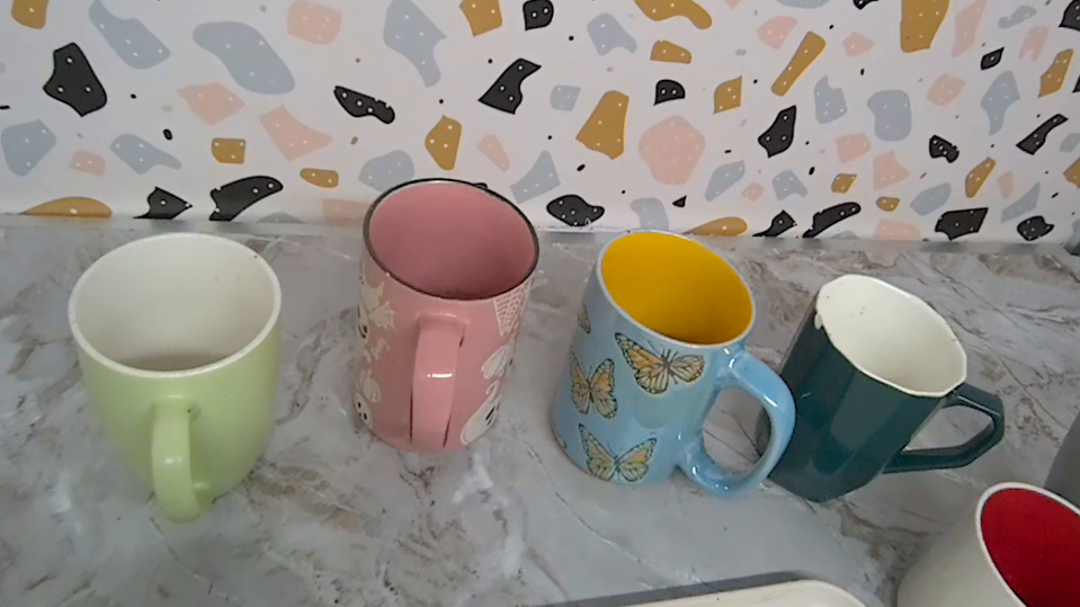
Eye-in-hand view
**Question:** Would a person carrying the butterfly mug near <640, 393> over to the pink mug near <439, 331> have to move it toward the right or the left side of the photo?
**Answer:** Left

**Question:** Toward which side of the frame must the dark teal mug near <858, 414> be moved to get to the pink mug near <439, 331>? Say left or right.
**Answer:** Left

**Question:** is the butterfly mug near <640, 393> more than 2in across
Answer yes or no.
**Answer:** Yes

